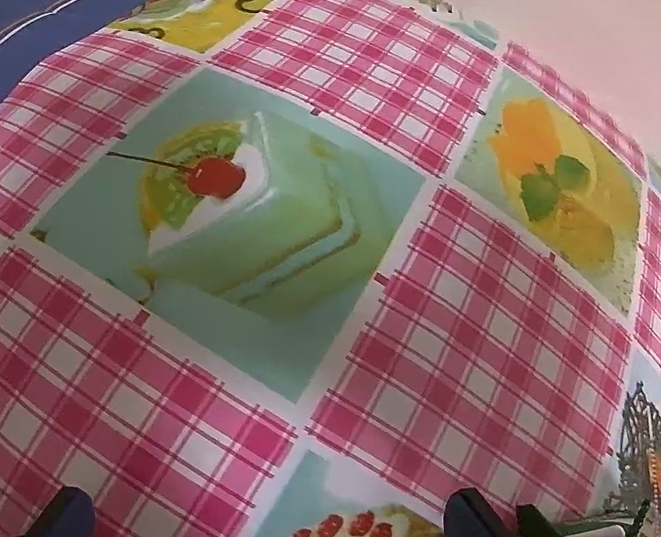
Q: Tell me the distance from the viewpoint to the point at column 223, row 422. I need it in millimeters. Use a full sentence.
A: The distance between the lens and the point at column 223, row 422 is 121 millimeters.
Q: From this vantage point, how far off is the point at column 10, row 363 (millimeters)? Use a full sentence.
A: The camera is separated from the point at column 10, row 363 by 110 millimeters.
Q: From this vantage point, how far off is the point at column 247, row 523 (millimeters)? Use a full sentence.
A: The camera is separated from the point at column 247, row 523 by 109 millimeters.
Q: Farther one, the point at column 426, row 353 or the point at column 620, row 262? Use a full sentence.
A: Of the point at column 426, row 353 and the point at column 620, row 262, the more remote from the camera is the point at column 620, row 262.
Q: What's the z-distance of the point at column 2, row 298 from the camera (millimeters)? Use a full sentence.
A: Seen from the camera, the point at column 2, row 298 lies at a depth of 120 millimeters.
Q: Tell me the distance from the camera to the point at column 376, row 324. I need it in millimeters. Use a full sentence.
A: The range from the camera to the point at column 376, row 324 is 149 millimeters.
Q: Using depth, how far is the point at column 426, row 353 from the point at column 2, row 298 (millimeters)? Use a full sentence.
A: Measured point to point, the point at column 426, row 353 and the point at column 2, row 298 are 152 millimeters apart.
